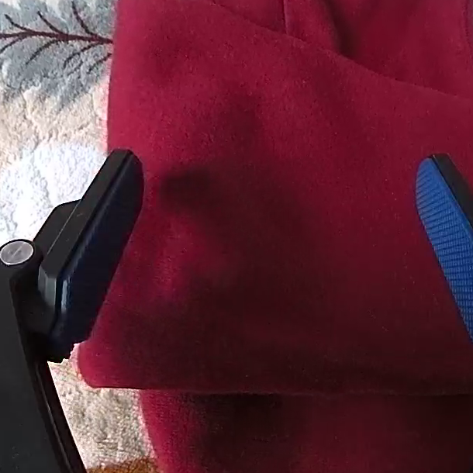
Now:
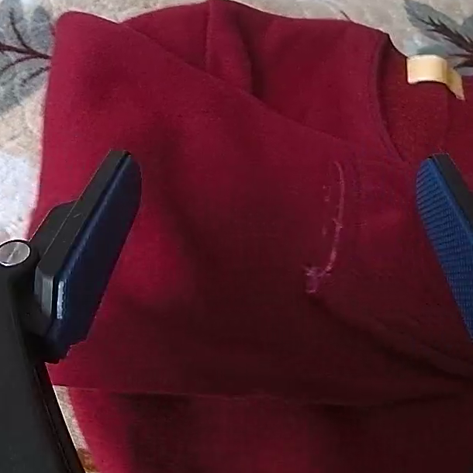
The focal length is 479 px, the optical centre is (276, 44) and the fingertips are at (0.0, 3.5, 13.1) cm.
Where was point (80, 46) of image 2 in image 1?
[141, 23]
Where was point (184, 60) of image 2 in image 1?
[259, 24]
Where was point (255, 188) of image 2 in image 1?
[348, 152]
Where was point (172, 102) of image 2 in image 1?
[246, 70]
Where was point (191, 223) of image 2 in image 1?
[267, 197]
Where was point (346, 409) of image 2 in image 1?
[462, 396]
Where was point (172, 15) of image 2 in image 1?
out of view
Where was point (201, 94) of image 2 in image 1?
[279, 58]
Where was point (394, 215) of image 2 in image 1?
out of view
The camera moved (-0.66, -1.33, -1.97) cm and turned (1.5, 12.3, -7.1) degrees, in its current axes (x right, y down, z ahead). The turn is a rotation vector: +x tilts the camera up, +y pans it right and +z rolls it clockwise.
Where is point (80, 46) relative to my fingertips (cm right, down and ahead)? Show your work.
Same point in image 1: (141, 23)
Lens distortion: too large to triangulate
Depth by eye: about 17.6 cm
Right of the camera: about -7.7 cm
Down from the camera: about 0.0 cm
From the fingertips = (right, down, depth) - fingertips = (-7.7, 0.0, 17.6) - (0.0, 3.5, 13.1) = (-7.7, -3.5, 4.5) cm
Between the fingers? no
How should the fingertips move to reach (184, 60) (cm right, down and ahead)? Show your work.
Same point in image 1: (259, 24)
Lens distortion: small
Without the rotation = (259, 24) rotated by (-1.5, -12.3, 7.1) degrees = (156, 28)
Parallax in y = 28 - 60 = -32 px
Pixels from centre = 28 - 44 = -16 px
Depth = (focal length * move down - pixels from centre * move ahead) / parallax = (479 * (-1.33) - (-16) * (-1.97)) / (-32) = (-637.07 - 31.52) / (-32) = -668.59 / (-32) = 20.9 cm
Right of the camera = (x - centre x) * depth / focal length = (184 - 276) * 20.9 / 479 = -4.0 cm
Down from the camera = (y - centre y) * depth / focal length = (60 - 44) * 20.9 / 479 = 0.7 cm
From the fingertips = (right, down, depth) - fingertips = (-4.0, 0.7, 20.9) - (0.0, 3.5, 13.1) = (-4.0, -2.8, 7.8) cm
Between the fingers? no
